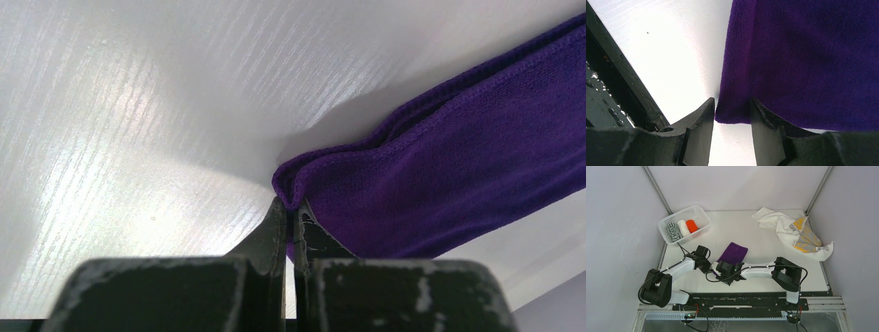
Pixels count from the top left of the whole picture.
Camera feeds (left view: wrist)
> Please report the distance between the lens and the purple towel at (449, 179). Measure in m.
0.180 metres
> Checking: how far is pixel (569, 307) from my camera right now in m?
0.613 metres
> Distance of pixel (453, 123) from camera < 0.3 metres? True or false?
True
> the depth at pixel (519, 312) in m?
0.668 metres
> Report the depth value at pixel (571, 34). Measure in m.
0.138 metres
